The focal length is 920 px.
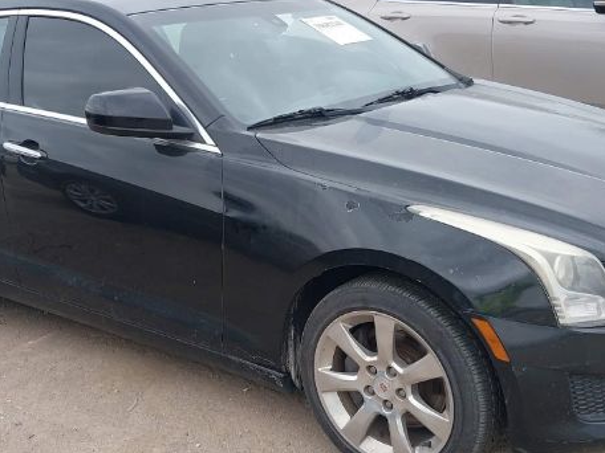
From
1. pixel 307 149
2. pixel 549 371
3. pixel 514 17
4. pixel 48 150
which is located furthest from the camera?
pixel 514 17

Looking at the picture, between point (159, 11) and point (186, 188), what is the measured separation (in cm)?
92

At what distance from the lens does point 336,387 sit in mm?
3155

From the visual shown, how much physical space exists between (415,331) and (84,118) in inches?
67.0

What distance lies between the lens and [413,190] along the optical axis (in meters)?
2.95

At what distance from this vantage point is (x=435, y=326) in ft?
9.31

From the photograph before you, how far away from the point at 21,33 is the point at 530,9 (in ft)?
12.9

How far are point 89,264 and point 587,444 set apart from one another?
208 cm

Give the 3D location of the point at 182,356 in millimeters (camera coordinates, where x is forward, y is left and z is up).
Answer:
(3672, 484, -527)

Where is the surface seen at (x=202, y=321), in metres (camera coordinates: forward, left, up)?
(3.47, 0.38, -0.36)

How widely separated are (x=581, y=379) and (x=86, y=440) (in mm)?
1893

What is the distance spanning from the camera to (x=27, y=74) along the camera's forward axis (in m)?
4.02

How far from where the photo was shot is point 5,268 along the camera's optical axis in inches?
164

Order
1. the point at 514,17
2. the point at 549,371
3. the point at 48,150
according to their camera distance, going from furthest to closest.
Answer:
the point at 514,17
the point at 48,150
the point at 549,371

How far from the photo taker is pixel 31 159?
152 inches

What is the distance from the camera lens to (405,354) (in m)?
3.02

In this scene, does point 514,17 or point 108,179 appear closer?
point 108,179

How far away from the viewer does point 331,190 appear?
305cm

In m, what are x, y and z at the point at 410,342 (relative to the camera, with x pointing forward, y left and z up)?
(3.00, -0.36, -0.38)

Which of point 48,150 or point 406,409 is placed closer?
point 406,409

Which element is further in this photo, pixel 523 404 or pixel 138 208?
pixel 138 208

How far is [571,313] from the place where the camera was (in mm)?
2694

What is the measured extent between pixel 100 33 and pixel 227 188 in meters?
1.00
